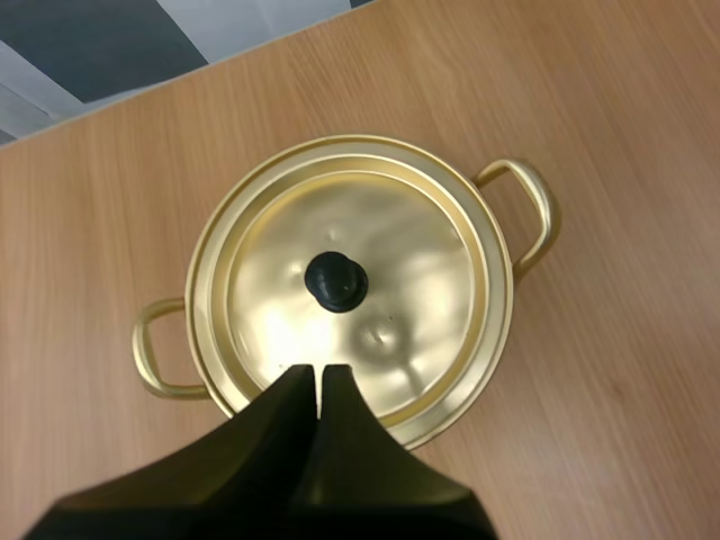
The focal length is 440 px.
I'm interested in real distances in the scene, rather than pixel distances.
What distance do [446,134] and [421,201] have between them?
4.19 inches

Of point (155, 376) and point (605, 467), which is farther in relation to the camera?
point (605, 467)

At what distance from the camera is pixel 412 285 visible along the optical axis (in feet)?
0.74

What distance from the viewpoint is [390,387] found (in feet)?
0.72

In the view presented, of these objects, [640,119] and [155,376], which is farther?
[640,119]

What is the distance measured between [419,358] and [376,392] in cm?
2.8

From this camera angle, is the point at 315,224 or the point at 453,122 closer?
the point at 315,224

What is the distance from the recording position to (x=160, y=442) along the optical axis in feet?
1.00

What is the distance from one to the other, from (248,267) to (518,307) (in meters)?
0.17

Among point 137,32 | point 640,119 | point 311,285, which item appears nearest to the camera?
point 311,285

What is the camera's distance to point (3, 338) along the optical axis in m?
0.35

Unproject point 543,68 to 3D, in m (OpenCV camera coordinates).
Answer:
(0.128, -0.147, 0.317)

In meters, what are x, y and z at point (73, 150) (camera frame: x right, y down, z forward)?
(-0.260, -0.105, 0.383)

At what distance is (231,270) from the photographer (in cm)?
25.0

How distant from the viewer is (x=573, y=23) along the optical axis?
321 mm

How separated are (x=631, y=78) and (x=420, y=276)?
22.0cm

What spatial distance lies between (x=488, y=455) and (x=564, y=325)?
0.09 metres

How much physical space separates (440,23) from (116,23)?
26.9 centimetres

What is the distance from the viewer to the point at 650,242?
10.75 inches

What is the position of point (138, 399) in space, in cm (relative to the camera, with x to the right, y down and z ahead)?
(-16.7, 9.6, 31.7)

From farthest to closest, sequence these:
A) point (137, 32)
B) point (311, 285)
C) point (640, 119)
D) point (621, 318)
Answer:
point (137, 32) → point (640, 119) → point (621, 318) → point (311, 285)

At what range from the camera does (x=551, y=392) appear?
26.4 centimetres

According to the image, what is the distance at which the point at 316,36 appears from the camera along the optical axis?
1.190ft
